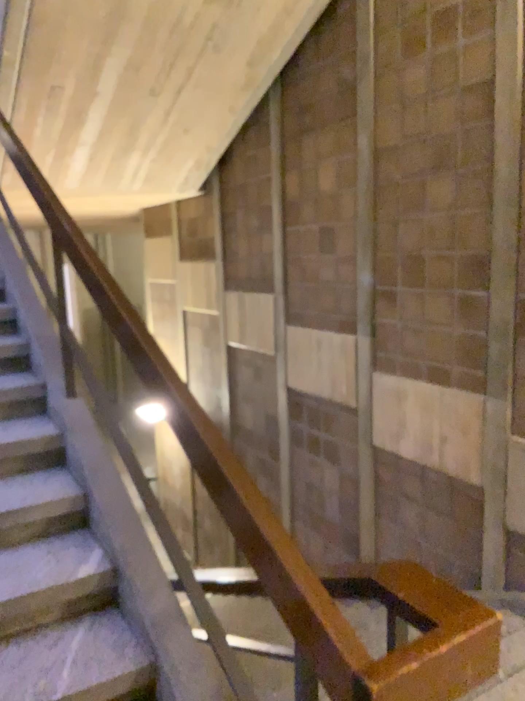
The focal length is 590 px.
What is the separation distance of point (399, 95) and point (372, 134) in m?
0.34

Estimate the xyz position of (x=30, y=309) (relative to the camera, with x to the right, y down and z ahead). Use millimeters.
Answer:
(-1205, -174, 3086)

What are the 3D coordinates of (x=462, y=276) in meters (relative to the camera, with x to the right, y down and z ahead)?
(1.28, -0.42, 3.76)

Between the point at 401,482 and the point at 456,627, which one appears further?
the point at 401,482

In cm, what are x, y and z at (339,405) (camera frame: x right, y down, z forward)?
(66, 53, 500)

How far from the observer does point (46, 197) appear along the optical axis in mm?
2498

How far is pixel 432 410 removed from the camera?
4102 mm

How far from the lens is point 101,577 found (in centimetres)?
199

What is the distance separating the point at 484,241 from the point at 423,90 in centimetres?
110

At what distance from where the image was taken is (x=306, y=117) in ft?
16.4

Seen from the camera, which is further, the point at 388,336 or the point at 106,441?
the point at 388,336

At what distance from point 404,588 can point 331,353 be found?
152 inches

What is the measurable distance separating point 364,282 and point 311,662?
375 cm

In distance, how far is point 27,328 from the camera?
9.94 feet

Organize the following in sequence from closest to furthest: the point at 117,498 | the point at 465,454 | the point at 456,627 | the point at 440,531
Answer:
the point at 456,627, the point at 117,498, the point at 465,454, the point at 440,531

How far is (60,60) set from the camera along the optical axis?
168 inches

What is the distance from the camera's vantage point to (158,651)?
1795 millimetres

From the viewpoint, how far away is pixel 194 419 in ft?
4.78

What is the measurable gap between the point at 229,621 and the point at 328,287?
9.37 feet

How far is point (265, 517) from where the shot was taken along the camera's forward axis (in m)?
1.21

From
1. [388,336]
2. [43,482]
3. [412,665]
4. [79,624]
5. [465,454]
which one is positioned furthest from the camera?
[388,336]

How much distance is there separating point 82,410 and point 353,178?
293 cm

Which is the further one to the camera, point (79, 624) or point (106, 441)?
point (106, 441)
